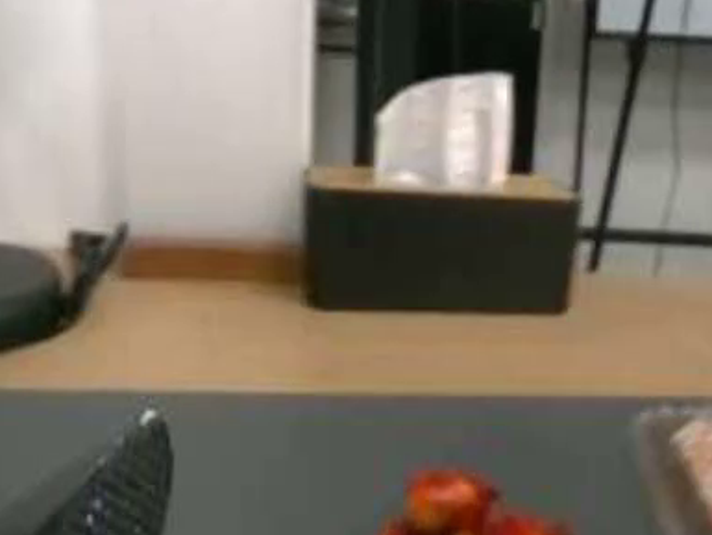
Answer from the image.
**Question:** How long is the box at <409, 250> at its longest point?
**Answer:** 8.9 inches

